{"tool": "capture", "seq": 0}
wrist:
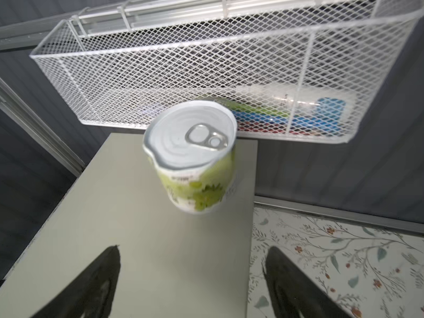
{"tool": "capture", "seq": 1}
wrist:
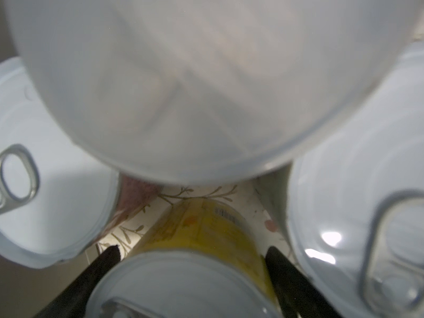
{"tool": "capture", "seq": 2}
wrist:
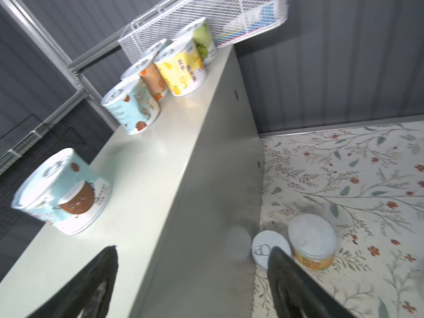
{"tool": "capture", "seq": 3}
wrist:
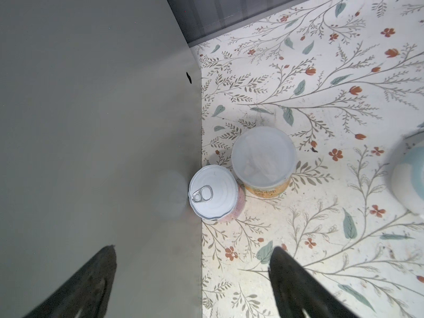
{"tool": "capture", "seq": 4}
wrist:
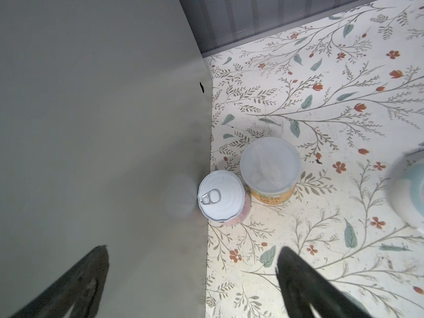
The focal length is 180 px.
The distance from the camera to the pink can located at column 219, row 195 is 27.8 centimeters.
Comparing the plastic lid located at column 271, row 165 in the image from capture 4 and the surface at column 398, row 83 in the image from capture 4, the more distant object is the surface at column 398, row 83 in the image from capture 4.
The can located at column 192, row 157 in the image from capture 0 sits 12.5 centimeters from the camera.
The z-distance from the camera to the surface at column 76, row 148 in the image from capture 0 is 63.9 centimeters.
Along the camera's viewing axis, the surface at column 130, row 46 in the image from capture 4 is 16.7 centimeters out.
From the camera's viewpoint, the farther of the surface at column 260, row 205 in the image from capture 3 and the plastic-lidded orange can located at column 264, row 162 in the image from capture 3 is the surface at column 260, row 205 in the image from capture 3.
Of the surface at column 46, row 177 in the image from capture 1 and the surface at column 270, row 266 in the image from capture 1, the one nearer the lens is the surface at column 46, row 177 in the image from capture 1.
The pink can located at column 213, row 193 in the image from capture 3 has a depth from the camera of 25.9 centimeters.
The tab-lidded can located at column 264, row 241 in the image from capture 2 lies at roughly 39.8 centimeters from the camera.
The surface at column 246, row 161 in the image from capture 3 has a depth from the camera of 23.4 centimeters.
